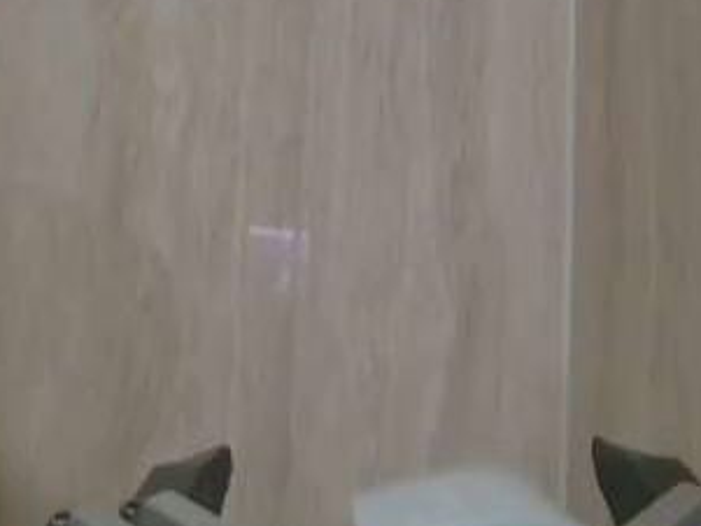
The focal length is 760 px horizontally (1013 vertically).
Operator: Guess how far the point at (411, 40) is from the lens. Give it in m. Reply in plain English.
Robot: About 0.588 m.
Operator: i need the depth for the point at (213, 338)
Give it in m. Reply in plain English.
Robot: Its depth is about 0.557 m.
Operator: Camera-to-point at (71, 371) range, in m? Reply in plain English.
Robot: Its depth is about 0.548 m.
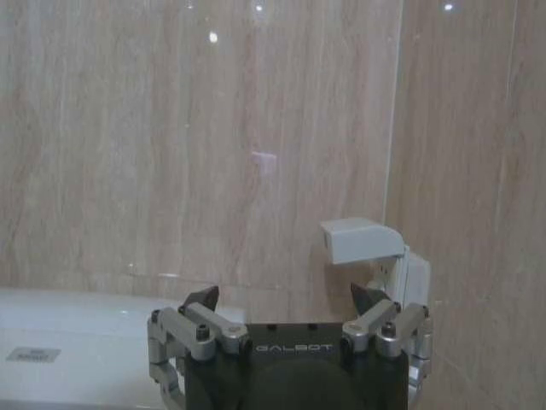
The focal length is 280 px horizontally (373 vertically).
Operator: Guess how far the point at (107, 268) is from the lens. Give it in m. Reply in plain English.
Robot: About 0.494 m.
Operator: i need the depth for the point at (444, 51)
Give it in m. Reply in plain English.
Robot: Its depth is about 0.409 m.
Operator: Camera-to-point at (368, 183) range, in m? Reply in plain English.
Robot: Its depth is about 0.529 m.
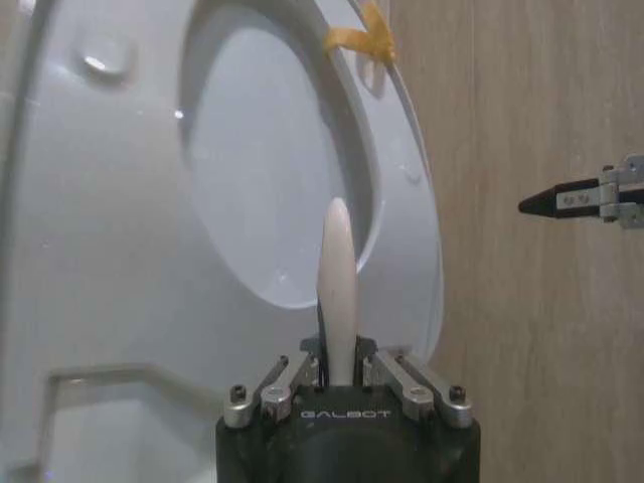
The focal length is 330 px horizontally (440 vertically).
Operator: Guess how far the point at (170, 34) is from the lens. Give it in m. Reply in plain English.
Robot: About 0.250 m.
Operator: i need the depth for the lid at (273, 181)
Give it in m. Reply in plain English.
Robot: Its depth is about 0.332 m.
Operator: Camera-to-point at (545, 75) range, in m? Reply in plain English.
Robot: Its depth is about 0.610 m.
